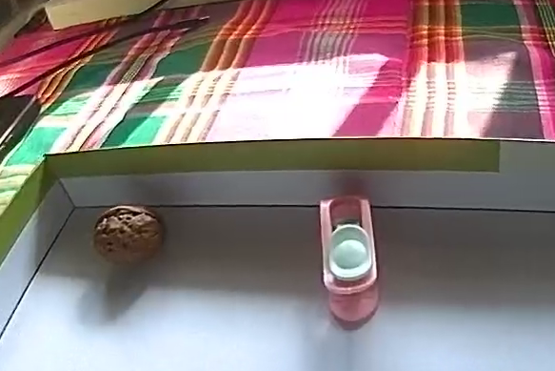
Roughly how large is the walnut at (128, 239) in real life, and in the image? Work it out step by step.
Actual size: about 2.4 cm
Edge pixels: (128, 205), (128, 265)
Size in the image = 265 - 205 = 60 px
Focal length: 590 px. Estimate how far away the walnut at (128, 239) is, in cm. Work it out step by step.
Distance = focal length * actual size / size in the image = 590 * 2.4 / 60 = 23.6 cm
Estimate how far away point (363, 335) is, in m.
0.198
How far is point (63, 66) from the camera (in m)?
0.383
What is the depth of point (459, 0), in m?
0.359
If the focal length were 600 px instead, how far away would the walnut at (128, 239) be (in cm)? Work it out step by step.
Distance = focal length * actual size / size in the image = 600 * 2.4 / 60 = 24.0 cm
